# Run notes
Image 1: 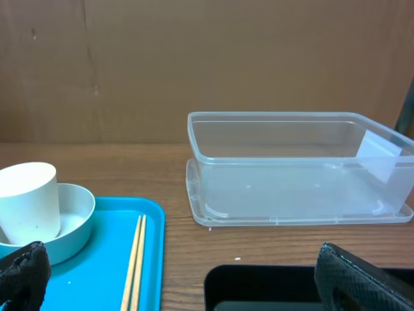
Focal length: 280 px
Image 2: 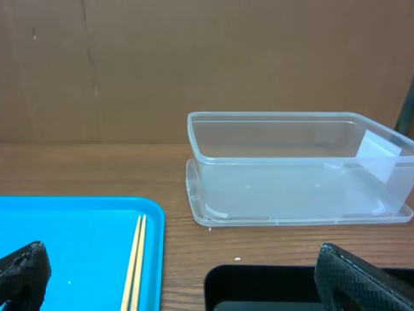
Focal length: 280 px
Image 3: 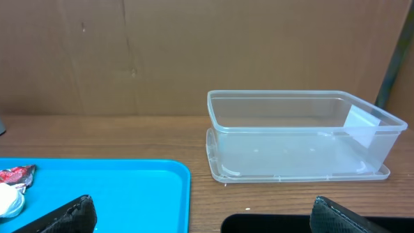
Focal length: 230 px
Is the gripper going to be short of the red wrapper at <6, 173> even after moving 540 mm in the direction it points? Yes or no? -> No
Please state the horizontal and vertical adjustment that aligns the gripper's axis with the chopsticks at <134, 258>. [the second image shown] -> Left 56 mm and down 174 mm
